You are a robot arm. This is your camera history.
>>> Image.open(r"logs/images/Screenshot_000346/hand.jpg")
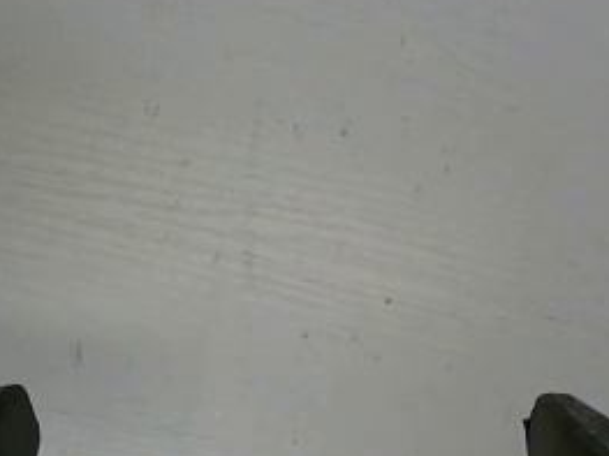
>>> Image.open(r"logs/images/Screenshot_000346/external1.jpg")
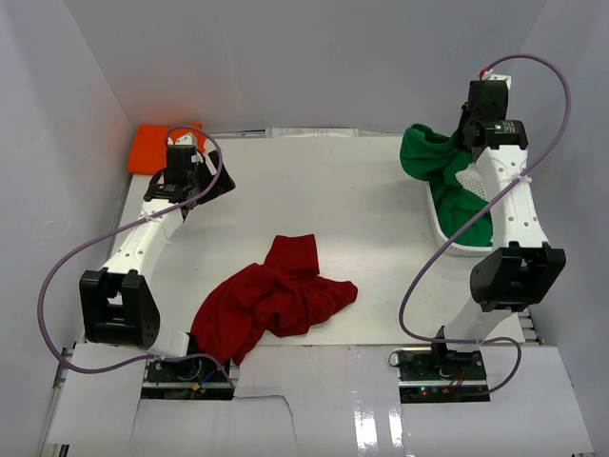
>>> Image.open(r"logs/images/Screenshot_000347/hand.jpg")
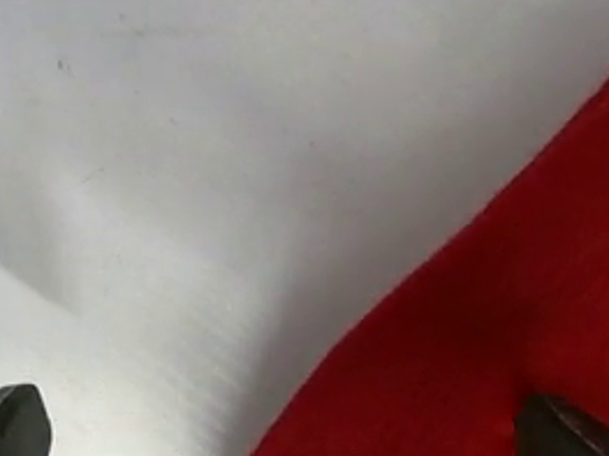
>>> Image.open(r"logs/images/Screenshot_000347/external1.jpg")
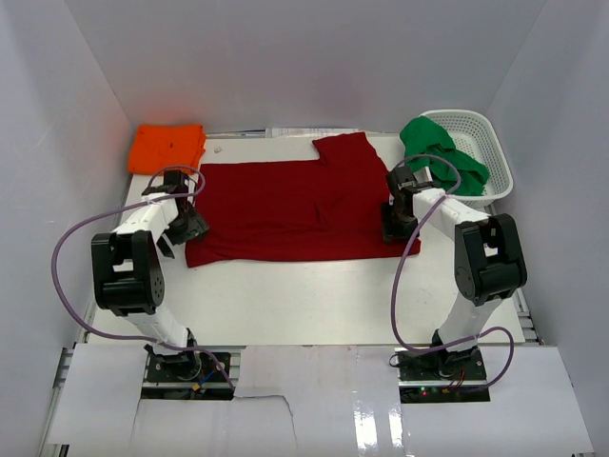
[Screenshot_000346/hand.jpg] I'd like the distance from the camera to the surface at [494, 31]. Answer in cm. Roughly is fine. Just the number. 35
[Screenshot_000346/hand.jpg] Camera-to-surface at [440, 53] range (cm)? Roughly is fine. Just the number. 34
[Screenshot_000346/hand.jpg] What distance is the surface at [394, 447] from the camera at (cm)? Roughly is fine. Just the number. 33
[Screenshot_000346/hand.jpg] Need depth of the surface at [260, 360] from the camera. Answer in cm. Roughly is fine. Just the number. 32
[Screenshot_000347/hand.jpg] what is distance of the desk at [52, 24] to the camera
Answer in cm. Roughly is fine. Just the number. 14
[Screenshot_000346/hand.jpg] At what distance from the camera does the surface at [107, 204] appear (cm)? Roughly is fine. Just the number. 30
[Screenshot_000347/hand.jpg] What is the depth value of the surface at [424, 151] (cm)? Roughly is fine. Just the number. 14
